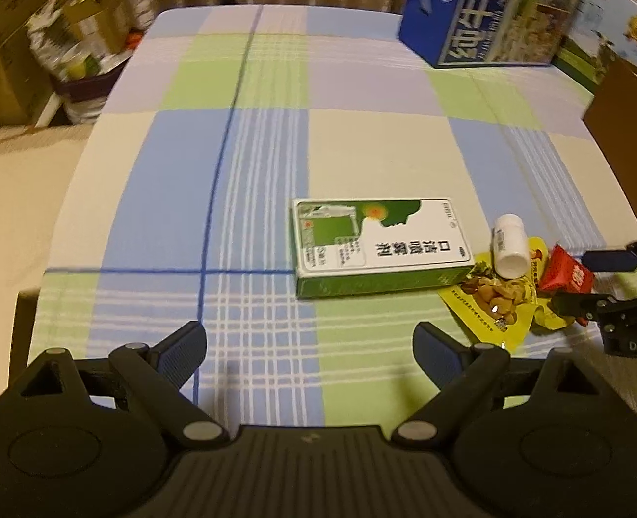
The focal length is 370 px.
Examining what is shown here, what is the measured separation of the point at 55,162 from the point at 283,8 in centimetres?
56.9

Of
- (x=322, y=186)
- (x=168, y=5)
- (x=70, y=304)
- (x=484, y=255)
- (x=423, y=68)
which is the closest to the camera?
(x=70, y=304)

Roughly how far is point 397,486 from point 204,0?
4.967 ft

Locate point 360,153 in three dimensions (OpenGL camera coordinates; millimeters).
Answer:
(36, 90, -305)

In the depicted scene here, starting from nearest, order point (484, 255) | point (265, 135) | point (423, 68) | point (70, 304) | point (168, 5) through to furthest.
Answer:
point (70, 304), point (484, 255), point (265, 135), point (423, 68), point (168, 5)

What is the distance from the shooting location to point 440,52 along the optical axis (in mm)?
383

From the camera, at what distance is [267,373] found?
20.5 centimetres

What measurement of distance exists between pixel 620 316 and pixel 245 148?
308mm

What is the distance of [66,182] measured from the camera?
0.598m

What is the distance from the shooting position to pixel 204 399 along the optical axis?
0.192 meters

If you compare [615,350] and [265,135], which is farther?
[265,135]

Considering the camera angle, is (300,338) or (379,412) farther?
(300,338)

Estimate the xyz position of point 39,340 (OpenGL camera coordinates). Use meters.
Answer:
(-0.187, -0.059, -0.191)

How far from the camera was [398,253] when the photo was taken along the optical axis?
22.0cm

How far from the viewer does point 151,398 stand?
0.231 ft

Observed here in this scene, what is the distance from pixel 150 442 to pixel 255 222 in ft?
0.694

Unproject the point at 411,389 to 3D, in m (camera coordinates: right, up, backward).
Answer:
(0.057, -0.079, -0.208)

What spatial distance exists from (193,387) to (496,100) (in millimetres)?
440

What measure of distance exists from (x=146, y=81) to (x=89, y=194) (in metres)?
0.163

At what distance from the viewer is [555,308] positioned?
22.7 centimetres

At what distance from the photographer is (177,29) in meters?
0.403

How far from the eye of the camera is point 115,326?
0.676 ft

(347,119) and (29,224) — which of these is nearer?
(347,119)
